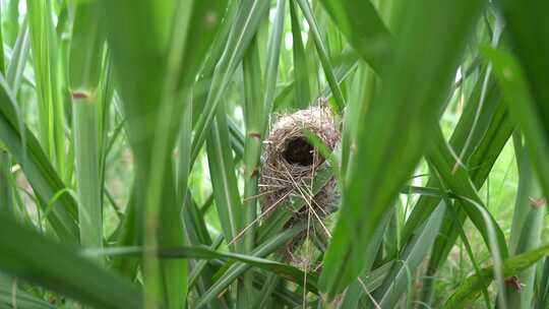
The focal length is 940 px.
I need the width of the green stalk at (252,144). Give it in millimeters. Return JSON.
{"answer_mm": 18}

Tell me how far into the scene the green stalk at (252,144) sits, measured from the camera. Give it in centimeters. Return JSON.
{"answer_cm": 102.2}

